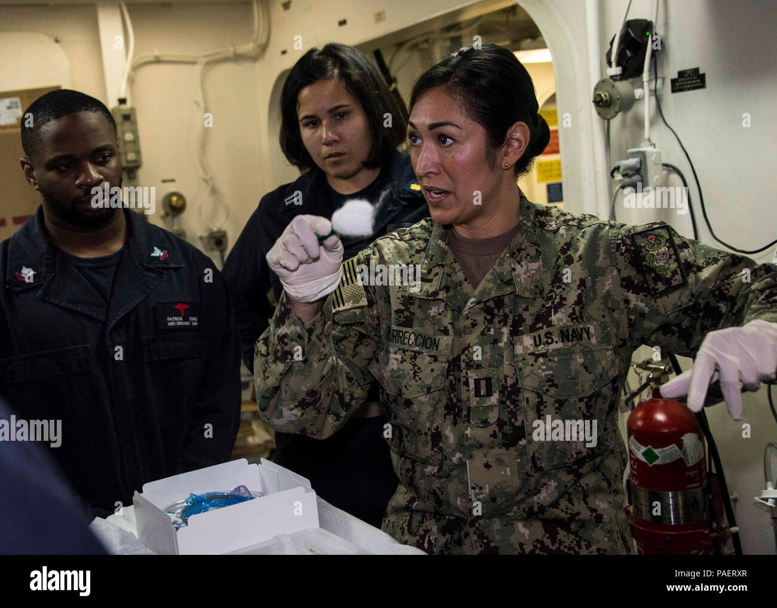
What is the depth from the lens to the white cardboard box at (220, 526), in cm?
89.7
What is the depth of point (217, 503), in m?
0.984
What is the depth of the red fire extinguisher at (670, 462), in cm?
153.8
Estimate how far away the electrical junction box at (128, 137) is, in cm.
238.9
